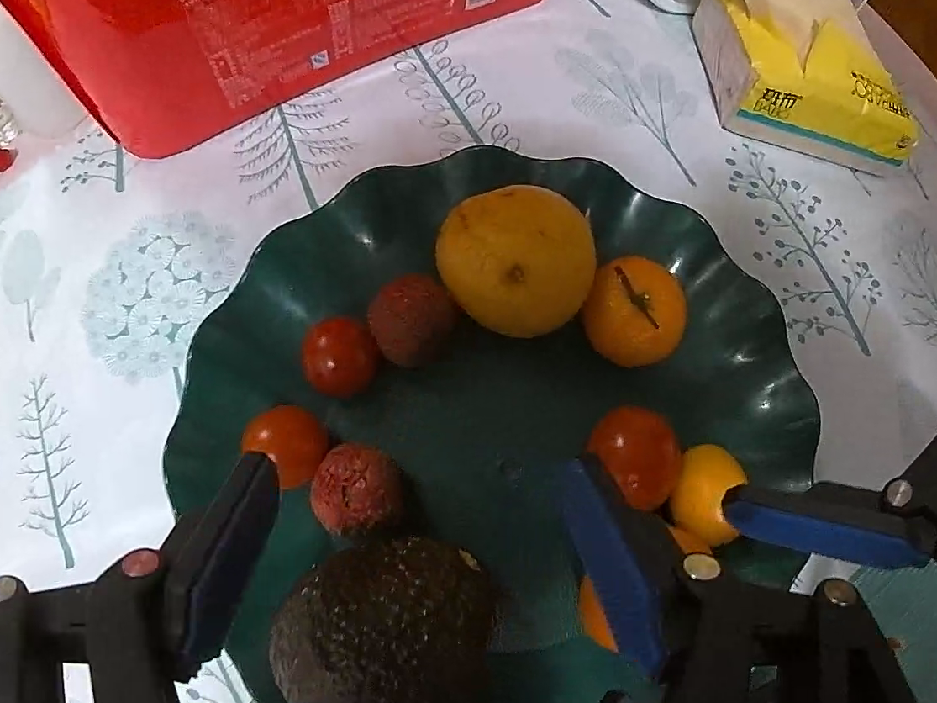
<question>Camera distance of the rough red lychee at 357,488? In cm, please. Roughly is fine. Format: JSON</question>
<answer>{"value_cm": 15}</answer>
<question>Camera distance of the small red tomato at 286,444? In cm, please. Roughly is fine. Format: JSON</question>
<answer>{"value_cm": 16}</answer>
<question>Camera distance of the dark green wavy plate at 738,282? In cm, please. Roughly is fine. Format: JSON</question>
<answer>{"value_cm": 18}</answer>
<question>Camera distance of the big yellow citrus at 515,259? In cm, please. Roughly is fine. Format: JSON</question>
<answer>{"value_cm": 16}</answer>
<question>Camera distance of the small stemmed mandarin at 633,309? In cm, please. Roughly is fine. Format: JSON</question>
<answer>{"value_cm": 16}</answer>
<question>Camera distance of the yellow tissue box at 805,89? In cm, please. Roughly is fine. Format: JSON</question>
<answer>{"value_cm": 19}</answer>
